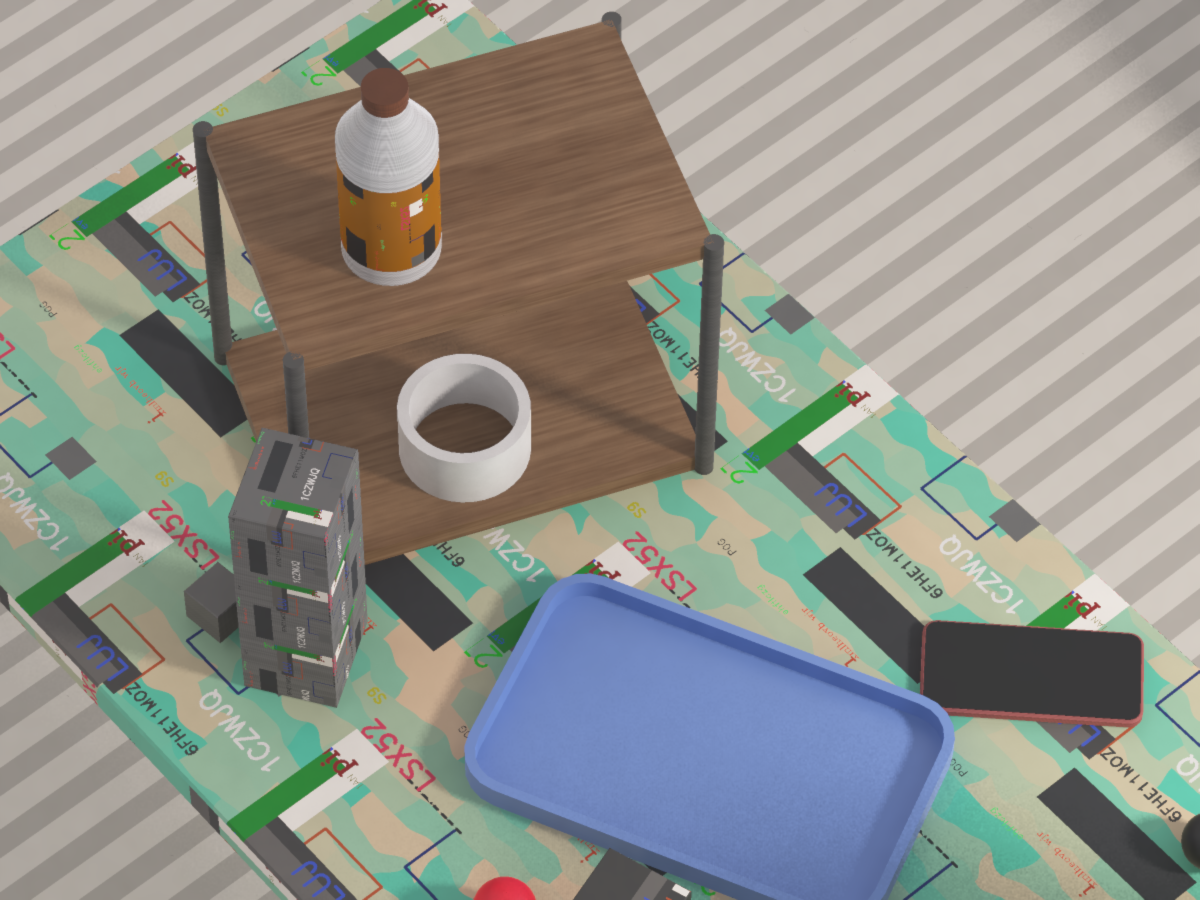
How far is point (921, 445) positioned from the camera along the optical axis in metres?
3.482

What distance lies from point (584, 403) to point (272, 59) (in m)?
1.214

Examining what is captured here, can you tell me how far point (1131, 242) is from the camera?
177.13 inches

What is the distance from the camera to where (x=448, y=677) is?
337.0 cm

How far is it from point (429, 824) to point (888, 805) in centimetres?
30.7

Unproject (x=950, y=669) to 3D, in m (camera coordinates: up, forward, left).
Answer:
(-0.149, 3.367, -0.238)

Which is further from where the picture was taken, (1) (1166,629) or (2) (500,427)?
(1) (1166,629)

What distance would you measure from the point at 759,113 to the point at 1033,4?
292 mm

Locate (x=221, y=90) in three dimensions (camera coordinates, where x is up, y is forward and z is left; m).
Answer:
(0.333, 4.590, 0.350)

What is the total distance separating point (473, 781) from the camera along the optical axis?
3.309 m

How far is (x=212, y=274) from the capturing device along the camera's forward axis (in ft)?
11.247

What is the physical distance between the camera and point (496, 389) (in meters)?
3.455

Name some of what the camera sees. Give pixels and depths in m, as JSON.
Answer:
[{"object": "phone", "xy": [1033, 673], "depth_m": 3.366}, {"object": "box", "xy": [299, 566], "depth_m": 3.220}]

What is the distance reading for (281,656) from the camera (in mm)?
3319

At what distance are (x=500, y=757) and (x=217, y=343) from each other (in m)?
0.384

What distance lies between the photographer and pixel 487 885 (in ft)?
10.613

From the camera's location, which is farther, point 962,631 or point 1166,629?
point 1166,629

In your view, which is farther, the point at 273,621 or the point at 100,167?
the point at 100,167
